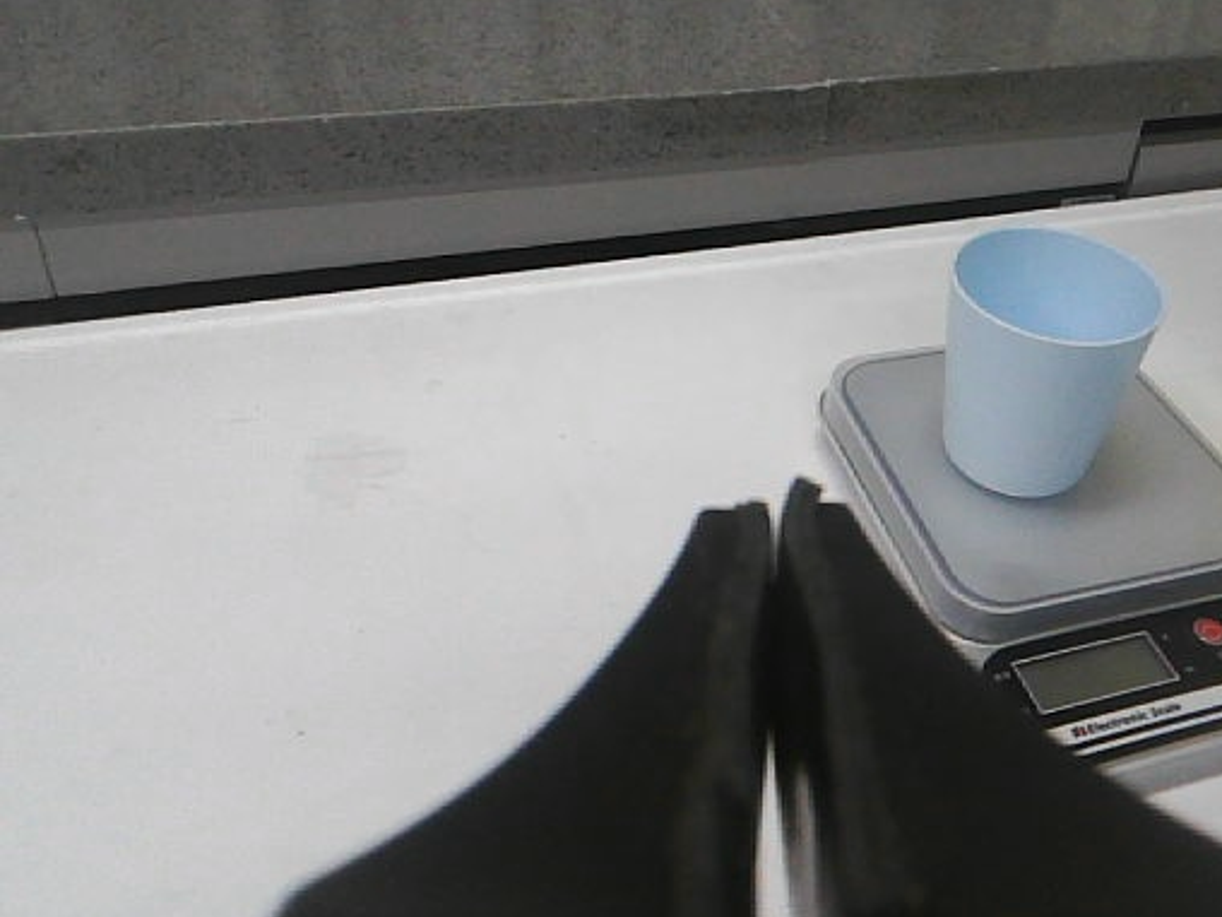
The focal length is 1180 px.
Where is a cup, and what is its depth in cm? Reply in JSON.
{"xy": [1050, 314], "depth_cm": 45.4}
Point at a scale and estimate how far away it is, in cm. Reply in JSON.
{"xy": [1136, 605], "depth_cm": 42.5}
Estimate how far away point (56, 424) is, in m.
0.491
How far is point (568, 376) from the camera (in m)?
0.545
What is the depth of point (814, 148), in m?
0.623
